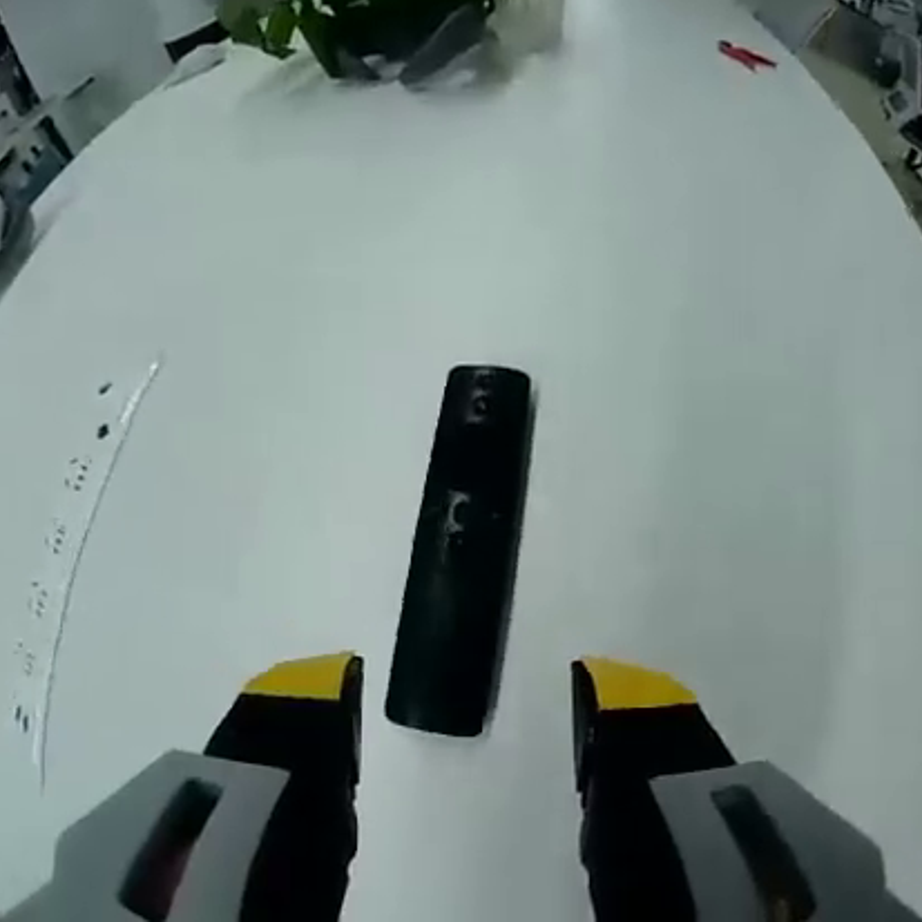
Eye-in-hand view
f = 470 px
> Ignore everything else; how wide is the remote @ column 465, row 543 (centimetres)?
Approximately 4.0 centimetres
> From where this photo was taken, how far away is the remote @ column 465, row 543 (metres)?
Approximately 0.174 metres
